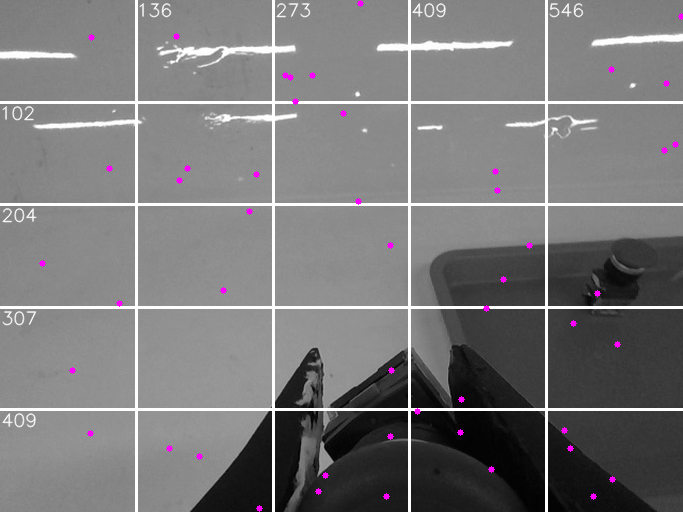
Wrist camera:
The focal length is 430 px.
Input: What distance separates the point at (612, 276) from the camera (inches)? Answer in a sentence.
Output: Judging by eye, the point at (612, 276) is 15.7 in from the camera.
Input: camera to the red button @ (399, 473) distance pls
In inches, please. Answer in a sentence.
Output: The red button @ (399, 473) is at a depth of 2.5 in.
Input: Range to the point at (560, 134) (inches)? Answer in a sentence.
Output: In this image, the depth of the point at (560, 134) is roughly 23.3 in.
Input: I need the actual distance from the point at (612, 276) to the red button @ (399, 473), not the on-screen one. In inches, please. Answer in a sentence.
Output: The Euclidean distance from the point at (612, 276) to the red button @ (399, 473) measures 16.1 in.
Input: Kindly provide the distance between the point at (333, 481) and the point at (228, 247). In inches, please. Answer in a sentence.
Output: The actual distance between the point at (333, 481) and the point at (228, 247) is close to 18.4 in.
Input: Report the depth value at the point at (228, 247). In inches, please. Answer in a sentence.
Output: Seen from the camera, the point at (228, 247) lies at a depth of 20.0 in.
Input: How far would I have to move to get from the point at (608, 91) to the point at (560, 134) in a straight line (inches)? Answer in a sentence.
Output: A string stretched from the point at (608, 91) to the point at (560, 134) would measure 3.2 in.
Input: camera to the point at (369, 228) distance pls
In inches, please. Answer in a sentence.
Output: The depth of the point at (369, 228) is 21.0 in.
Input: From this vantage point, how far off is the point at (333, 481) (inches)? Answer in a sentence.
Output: Seen from the camera, the point at (333, 481) lies at a depth of 2.6 in.
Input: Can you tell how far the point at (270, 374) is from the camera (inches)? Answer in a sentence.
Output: The point at (270, 374) has a depth from the camera of 15.2 in.
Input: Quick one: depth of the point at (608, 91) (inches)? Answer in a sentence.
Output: Judging by eye, the point at (608, 91) is 22.7 in from the camera.
